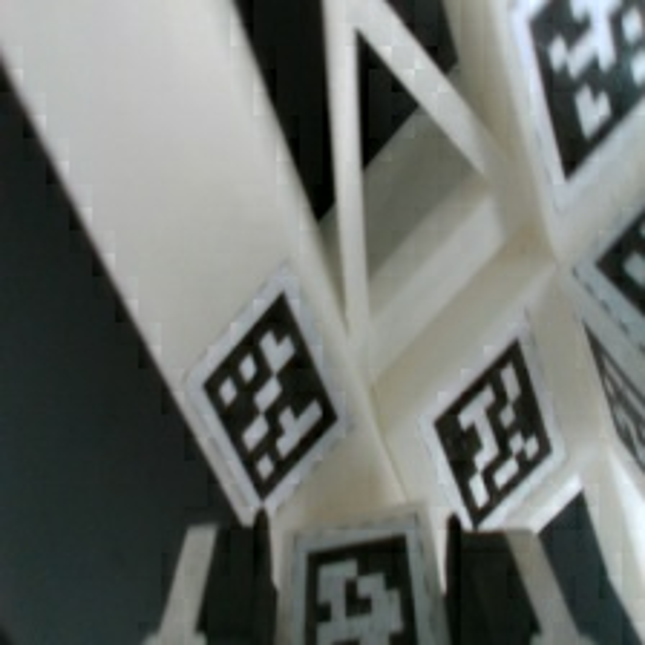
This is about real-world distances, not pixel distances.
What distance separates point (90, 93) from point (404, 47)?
57 mm

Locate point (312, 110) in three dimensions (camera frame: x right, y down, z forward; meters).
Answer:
(-0.005, -0.043, 0.170)

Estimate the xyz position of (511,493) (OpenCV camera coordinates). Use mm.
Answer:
(42, 23, 105)

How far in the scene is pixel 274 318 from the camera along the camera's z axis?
90 millimetres

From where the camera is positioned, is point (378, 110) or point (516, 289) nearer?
point (516, 289)

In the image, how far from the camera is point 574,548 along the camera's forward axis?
0.744 ft

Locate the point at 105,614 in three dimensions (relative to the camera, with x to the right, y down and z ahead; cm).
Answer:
(-10.5, 7.9, 21.5)

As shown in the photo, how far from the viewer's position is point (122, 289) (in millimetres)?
86

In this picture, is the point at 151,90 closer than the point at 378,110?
Yes

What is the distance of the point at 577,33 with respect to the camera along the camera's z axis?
0.082m

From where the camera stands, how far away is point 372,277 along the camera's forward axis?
4.21 inches

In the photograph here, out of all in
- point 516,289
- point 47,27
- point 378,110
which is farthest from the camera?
point 378,110

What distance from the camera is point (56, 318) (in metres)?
0.182

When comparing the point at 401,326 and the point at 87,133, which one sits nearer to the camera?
the point at 87,133

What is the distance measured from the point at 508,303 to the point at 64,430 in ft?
0.592

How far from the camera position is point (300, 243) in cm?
8.8

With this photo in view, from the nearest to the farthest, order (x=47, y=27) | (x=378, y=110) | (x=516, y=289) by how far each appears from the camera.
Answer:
(x=47, y=27), (x=516, y=289), (x=378, y=110)

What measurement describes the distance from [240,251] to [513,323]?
57 mm

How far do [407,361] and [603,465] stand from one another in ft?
0.157

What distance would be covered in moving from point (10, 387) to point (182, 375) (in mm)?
140

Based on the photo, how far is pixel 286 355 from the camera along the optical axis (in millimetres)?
92

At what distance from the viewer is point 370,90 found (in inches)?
6.82
